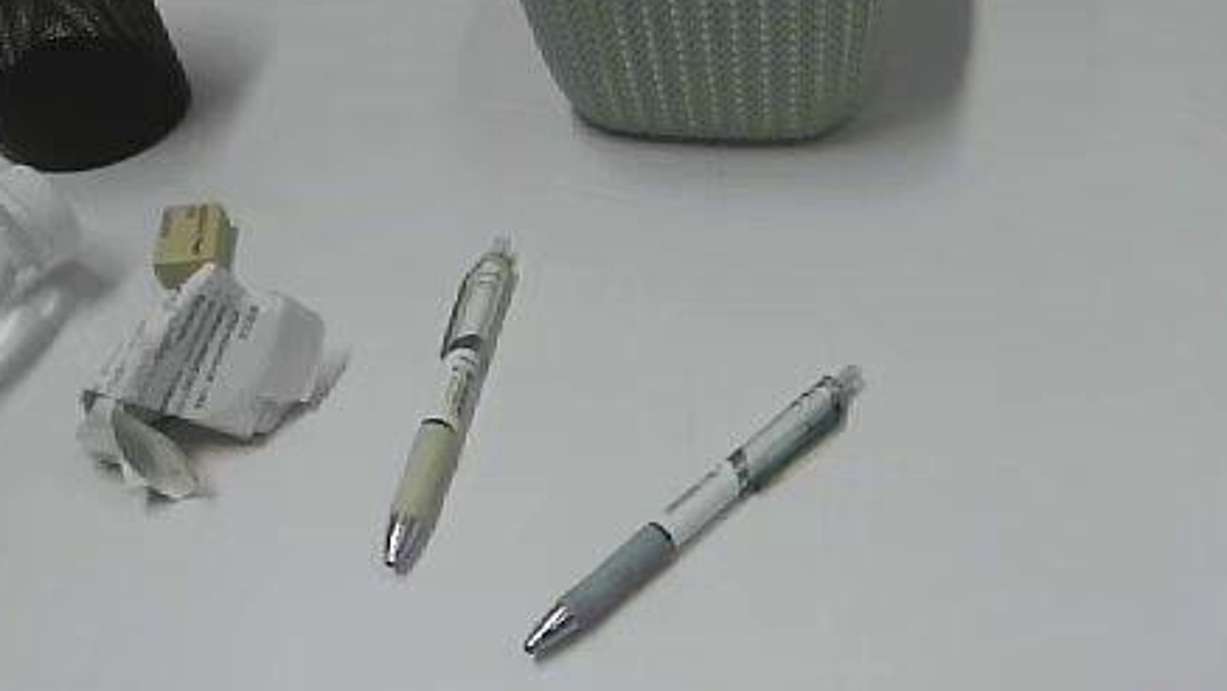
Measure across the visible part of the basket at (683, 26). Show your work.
Physical span ≈ 12.9 cm
Edge pixels: (534, 28), (891, 28)
Span in pixels = 891 - 534 = 357 px
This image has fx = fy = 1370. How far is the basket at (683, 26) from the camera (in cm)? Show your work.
Distance from the camera = focal length * physical span / span in pixels = 1370 * 12.9 / 357 = 49.5 cm
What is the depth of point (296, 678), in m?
0.39
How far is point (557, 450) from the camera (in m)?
0.44
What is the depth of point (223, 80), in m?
0.56
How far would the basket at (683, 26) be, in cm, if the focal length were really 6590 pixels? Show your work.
Distance from the camera = focal length * physical span / span in pixels = 6590 * 12.9 / 357 = 238.1 cm
